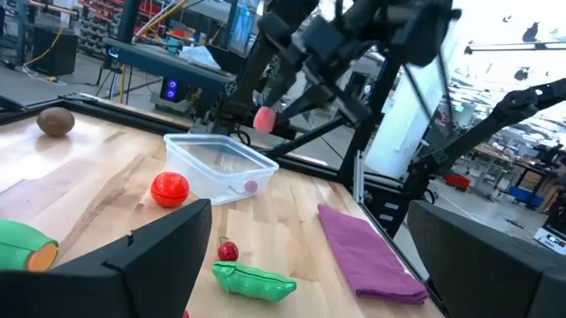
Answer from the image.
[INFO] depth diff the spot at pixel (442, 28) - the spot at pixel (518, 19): -351.3 centimetres
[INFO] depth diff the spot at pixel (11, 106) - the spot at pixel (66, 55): -281.2 centimetres
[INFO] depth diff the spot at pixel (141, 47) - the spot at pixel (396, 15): 70.5 centimetres
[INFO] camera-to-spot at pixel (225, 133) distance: 74.5 centimetres
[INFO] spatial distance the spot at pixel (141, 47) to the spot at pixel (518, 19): 484.0 centimetres
